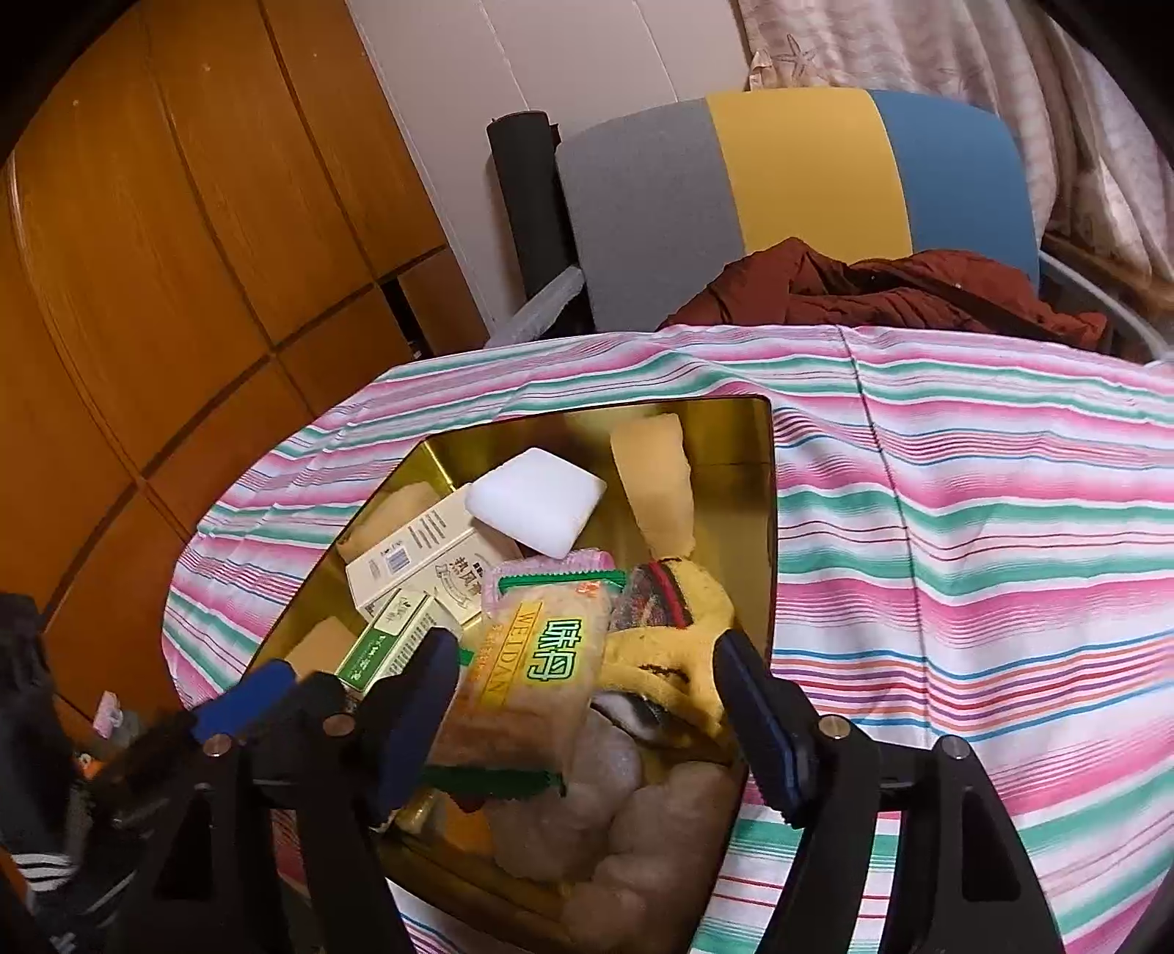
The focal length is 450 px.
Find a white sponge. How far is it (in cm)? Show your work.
Pixel: (536, 498)
Endpoints: (489, 472), (585, 523)
Apparent span = sqrt((585 - 489)^2 + (523 - 472)^2) = 109 px
Physical span ≈ 5.6 cm
Distance from the camera = focal length * physical span / apparent span = 450 * 5.6 / 109 = 23.1 cm
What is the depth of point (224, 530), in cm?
53.0
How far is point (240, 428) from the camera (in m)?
0.67
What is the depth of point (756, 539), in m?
0.23
